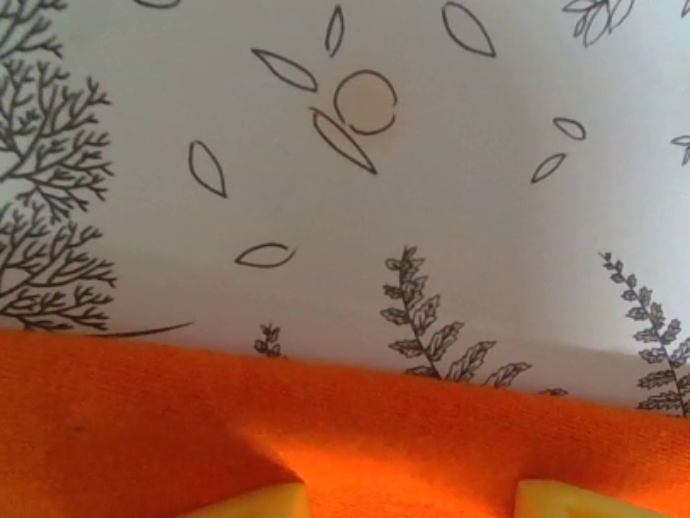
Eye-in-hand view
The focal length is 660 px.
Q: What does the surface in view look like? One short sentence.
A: It's a pale surface printed with dark line drawings of leaves and branches.
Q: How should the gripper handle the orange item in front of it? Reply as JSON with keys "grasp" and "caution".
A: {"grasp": "pinch a fold or edge of the fabric between the fingers", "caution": "don't catch the surface underneath"}
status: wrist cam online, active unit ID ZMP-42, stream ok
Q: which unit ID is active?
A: ZMP-42
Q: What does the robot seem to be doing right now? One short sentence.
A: It looks to be handling or about to grasp a piece of orange fabric.
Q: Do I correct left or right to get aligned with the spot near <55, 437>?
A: left
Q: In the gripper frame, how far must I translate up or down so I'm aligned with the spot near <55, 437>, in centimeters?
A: up: 2.0 cm
